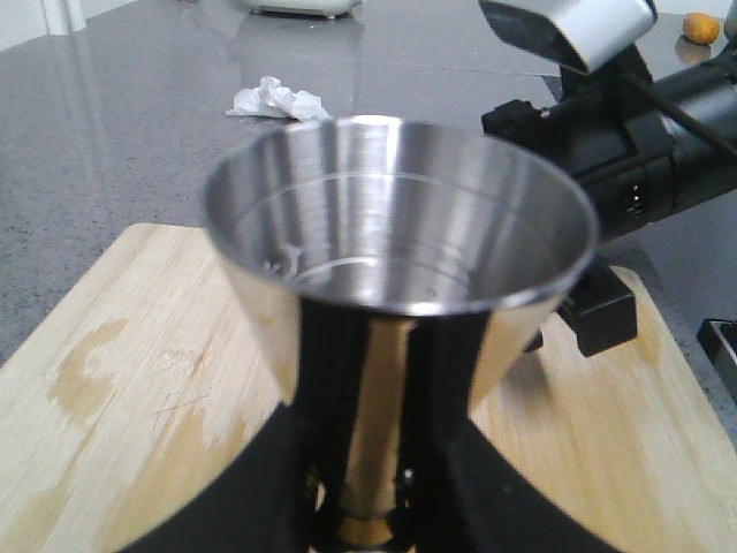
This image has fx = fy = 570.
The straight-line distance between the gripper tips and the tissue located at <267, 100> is 0.429 m.
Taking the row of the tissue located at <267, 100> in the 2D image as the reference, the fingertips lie below it.
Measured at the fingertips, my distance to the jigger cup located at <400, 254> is 0.040 m.
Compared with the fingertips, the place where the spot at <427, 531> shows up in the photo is lower.
